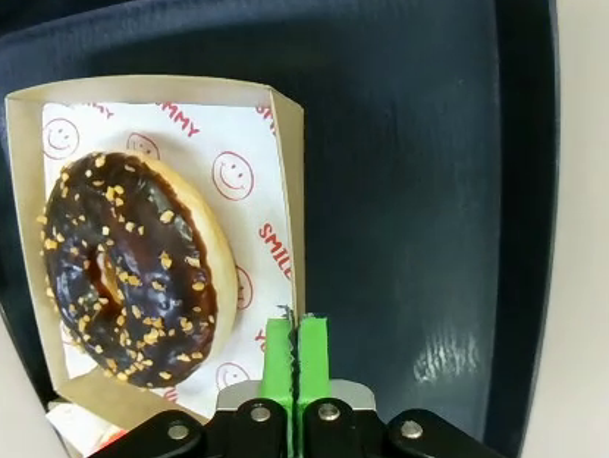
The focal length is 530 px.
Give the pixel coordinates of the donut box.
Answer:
[288, 195]

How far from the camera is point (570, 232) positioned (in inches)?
9.58

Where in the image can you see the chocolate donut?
(132,269)

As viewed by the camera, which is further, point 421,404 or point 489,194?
point 421,404

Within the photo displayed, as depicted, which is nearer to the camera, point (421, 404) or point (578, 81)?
point (578, 81)

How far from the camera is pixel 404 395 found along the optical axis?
289 mm

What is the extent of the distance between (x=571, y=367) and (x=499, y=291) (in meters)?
0.079

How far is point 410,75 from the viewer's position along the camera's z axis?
218 millimetres

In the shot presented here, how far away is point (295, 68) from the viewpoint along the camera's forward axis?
8.72 inches

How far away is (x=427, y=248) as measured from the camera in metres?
0.250

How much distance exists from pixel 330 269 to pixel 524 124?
4.49 inches

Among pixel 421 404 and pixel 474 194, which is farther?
pixel 421 404

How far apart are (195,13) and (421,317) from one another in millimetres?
183

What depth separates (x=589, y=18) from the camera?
20.0cm

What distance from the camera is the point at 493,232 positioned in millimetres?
243

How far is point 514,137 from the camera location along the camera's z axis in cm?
21.8

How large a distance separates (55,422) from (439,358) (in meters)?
0.224

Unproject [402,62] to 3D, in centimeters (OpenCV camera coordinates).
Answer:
(4.2, -7.0, 21.6)

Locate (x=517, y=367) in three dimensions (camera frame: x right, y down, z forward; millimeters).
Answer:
(111, 73, 257)
